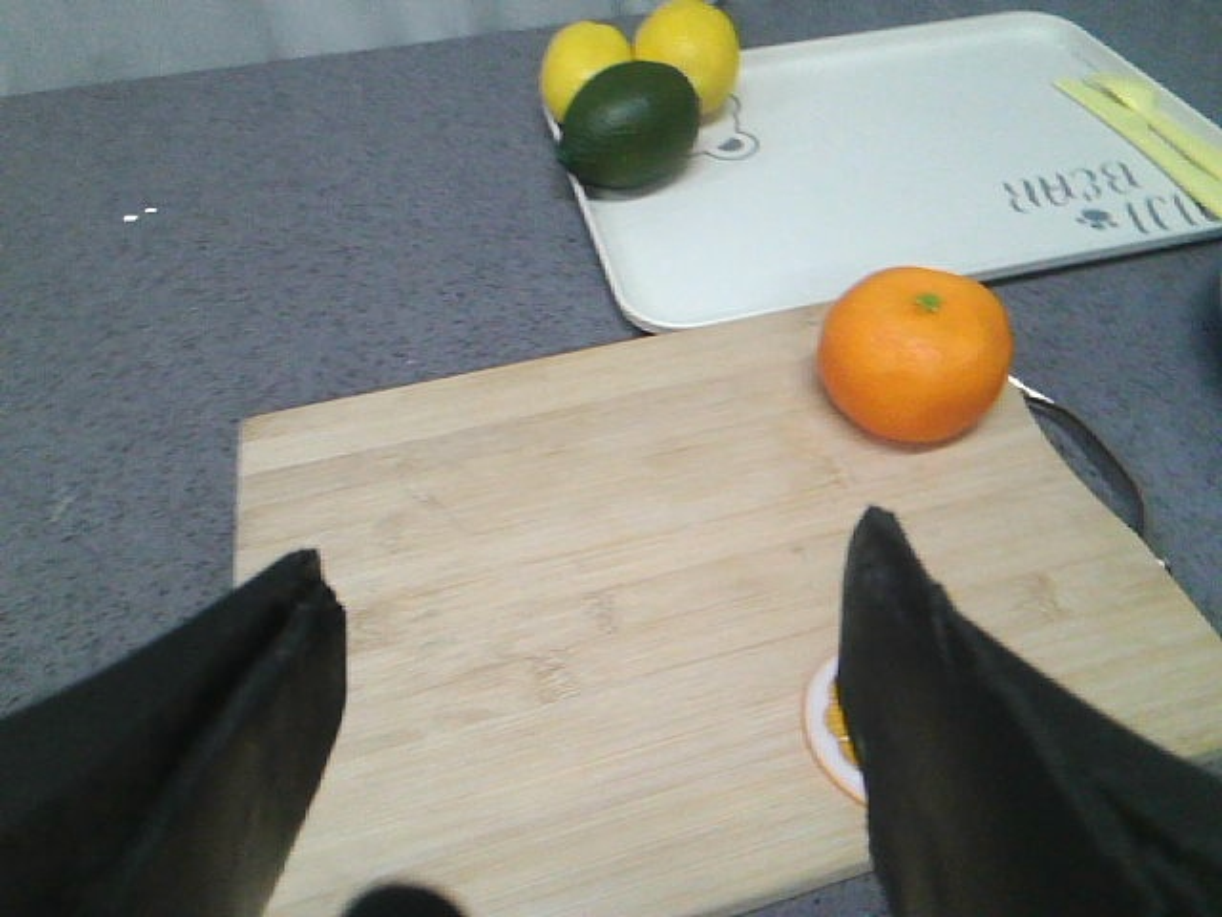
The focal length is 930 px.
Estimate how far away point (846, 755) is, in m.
0.307
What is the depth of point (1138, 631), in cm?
33.1
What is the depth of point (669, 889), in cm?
28.3
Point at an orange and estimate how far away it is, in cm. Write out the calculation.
Position in the image: (913, 352)
Edges: (822, 334), (1006, 375)
Size in pixels = √((1006 - 822)² + (375 - 334)²) = 189 px
Actual size ≈ 7.3 cm
Distance from the camera = focal length × actual size / size in pixels = 930 × 7.3 / 189 = 35.9 cm
